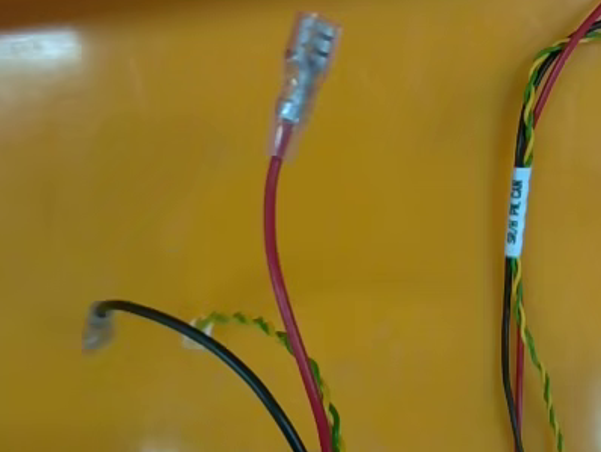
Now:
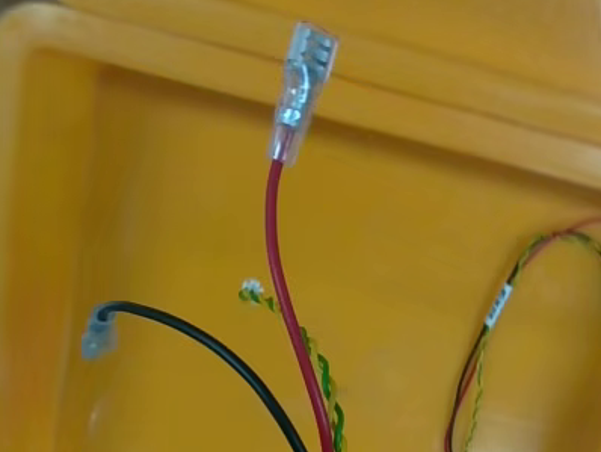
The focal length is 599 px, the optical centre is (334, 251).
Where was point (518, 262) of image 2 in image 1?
[523, 114]
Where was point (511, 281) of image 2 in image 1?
[523, 159]
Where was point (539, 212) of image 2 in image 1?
[526, 3]
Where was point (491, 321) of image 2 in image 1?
[515, 246]
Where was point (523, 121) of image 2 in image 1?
out of view
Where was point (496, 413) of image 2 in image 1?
[590, 403]
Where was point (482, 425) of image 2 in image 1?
[574, 431]
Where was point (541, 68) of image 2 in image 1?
out of view
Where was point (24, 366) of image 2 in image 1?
out of view
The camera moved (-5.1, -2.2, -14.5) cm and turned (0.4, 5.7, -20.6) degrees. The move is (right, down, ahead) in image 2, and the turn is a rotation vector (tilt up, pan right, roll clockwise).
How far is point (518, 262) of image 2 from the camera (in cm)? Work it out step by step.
Match in image 1: (523, 114)
Lens distortion: small
Without the rotation = (523, 114) rotated by (-0.4, -5.7, 20.6) degrees = (494, 185)
Shift in y = 185 - 262 = -77 px
Pixels from centre = 185 - 251 = -66 px
Depth = (focal length × move down - pixels from centre × move ahead) / shift = (599 × (-2.2) - (-66) × (-14.5)) / (-77) = (-1317.8 - 957) / (-77) = -2274.8 / (-77) = 29.5 cm
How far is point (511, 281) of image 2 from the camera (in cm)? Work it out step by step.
Match in image 1: (523, 159)
Lens distortion: small
Without the rotation = (523, 159) rotated by (-0.4, -5.7, 20.6) degrees = (479, 226)
Shift in y = 226 - 281 = -55 px
Pixels from centre = 226 - 251 = -25 px
Depth = (focal length × move down - pixels from centre × move ahead) / shift = (599 × (-2.2) - (-25) × (-14.5)) / (-55) = (-1317.8 - 362.5) / (-55) = -1680.3 / (-55) = 30.6 cm
